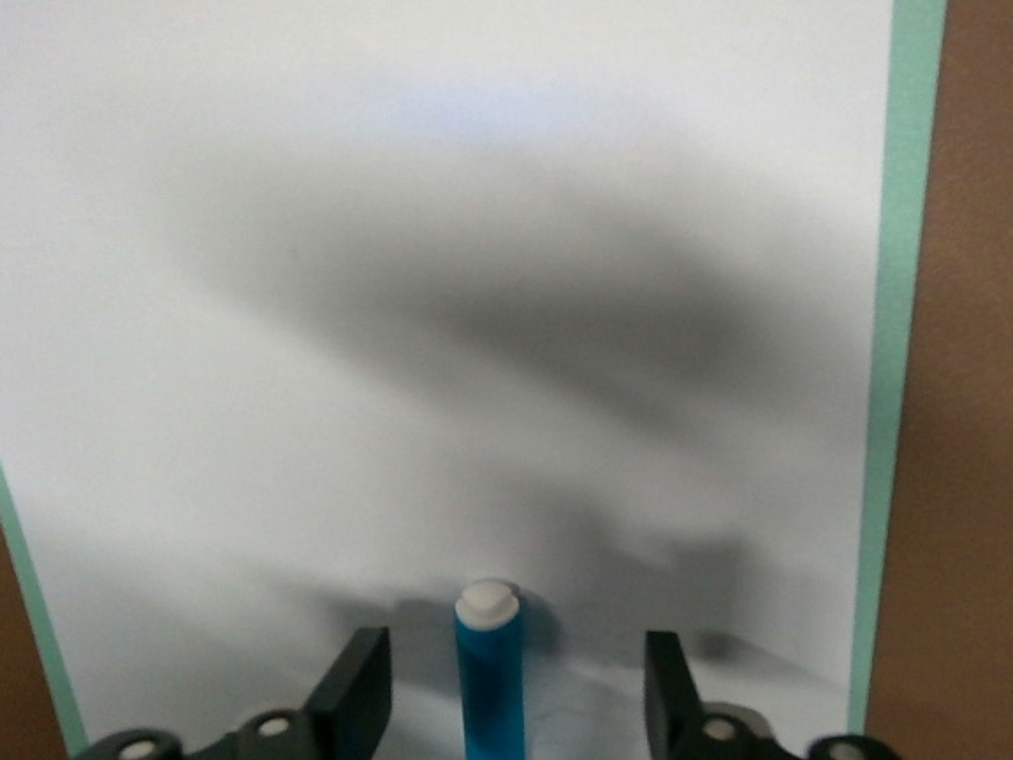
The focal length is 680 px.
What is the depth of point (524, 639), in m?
0.173
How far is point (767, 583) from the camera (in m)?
0.164
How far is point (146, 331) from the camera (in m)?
0.157
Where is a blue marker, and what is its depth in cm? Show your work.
Pixel: (493, 734)
Edges: (463, 709), (523, 708)
Apparent size = sqrt((523 - 463)**2 + (709 - 708)**2) = 60 px
Actual size ~ 1.4 cm
Depth = focal length * actual size / apparent size = 680 * 1.4 / 60 = 15.9 cm
